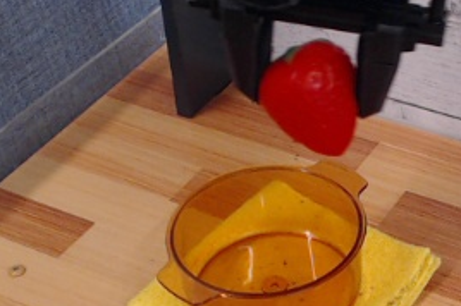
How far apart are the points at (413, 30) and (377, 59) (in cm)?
1.8
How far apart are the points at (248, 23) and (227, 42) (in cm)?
1.4
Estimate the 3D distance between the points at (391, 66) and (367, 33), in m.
0.018
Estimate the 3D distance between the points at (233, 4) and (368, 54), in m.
0.054
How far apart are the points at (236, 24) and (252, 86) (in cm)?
3.3
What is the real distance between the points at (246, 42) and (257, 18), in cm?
1.3
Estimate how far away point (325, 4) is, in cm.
40.1
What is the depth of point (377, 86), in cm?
41.7
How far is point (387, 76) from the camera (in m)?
0.411
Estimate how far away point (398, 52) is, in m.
0.401
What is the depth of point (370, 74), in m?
0.412
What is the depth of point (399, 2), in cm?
39.5
